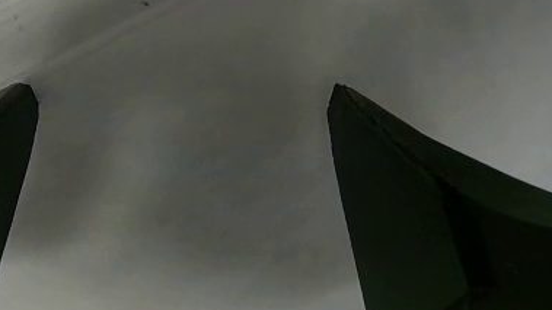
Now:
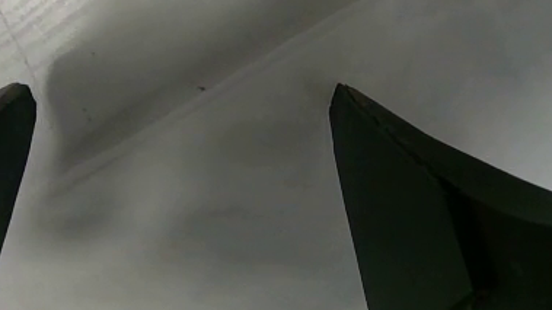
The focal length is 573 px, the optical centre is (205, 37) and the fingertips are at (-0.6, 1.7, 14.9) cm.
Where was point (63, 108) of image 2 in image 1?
out of view
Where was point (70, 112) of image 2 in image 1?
out of view
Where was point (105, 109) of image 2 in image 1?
[38, 19]
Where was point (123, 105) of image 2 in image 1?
[58, 16]
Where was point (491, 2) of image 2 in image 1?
out of view
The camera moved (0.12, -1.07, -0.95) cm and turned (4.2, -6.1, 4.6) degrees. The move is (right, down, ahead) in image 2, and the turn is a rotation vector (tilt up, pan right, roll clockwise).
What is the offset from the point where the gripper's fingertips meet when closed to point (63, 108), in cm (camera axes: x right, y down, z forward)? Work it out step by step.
In image 1: out of view, so can't triangulate
Estimated depth ~ 16.0 cm
Right of the camera = (x - centre x) * depth / focal length = (63 - 205) * 16.0 / 573 = -4.0 cm
Down from the camera = (y - centre y) * depth / focal length = (108 - 37) * 16.0 / 573 = 2.0 cm
Offset = (right, down, depth) - fingertips = (-4.0, 2.0, 16.0) - (-0.6, 1.7, 14.9) = (-3.4, 0.3, 1.1) cm
Is that point where the fingertips would close? maybe
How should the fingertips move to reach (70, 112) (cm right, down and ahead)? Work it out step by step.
In image 1: out of view, so can't triangulate
Estimated depth ~ 16.1 cm
Right of the camera = (x - centre x) * depth / focal length = (70 - 205) * 16.1 / 573 = -3.8 cm
Down from the camera = (y - centre y) * depth / focal length = (112 - 37) * 16.1 / 573 = 2.1 cm
Offset = (right, down, depth) - fingertips = (-3.8, 2.1, 16.1) - (-0.6, 1.7, 14.9) = (-3.2, 0.4, 1.2) cm
Is that point where the fingertips would close? maybe
